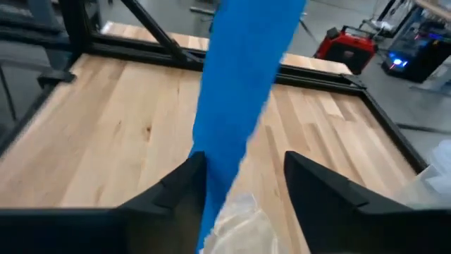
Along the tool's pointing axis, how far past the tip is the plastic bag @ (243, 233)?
143 millimeters
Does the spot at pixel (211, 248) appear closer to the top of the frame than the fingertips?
no
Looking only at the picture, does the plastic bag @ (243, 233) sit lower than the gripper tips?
yes
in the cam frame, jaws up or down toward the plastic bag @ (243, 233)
down
